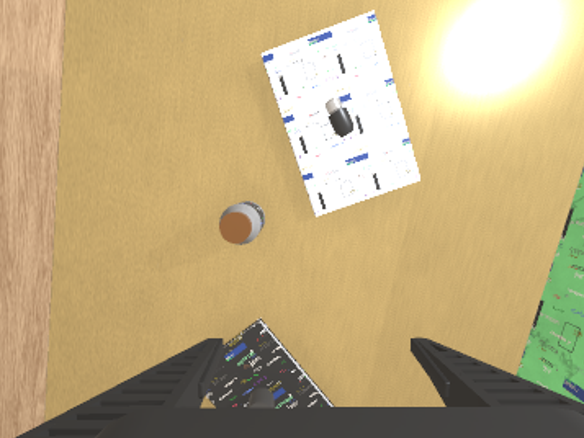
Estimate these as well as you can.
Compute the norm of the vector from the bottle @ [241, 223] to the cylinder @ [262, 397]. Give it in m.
0.235 meters
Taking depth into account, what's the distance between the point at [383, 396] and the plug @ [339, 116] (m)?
0.364 meters
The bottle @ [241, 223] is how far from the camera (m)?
0.346 meters
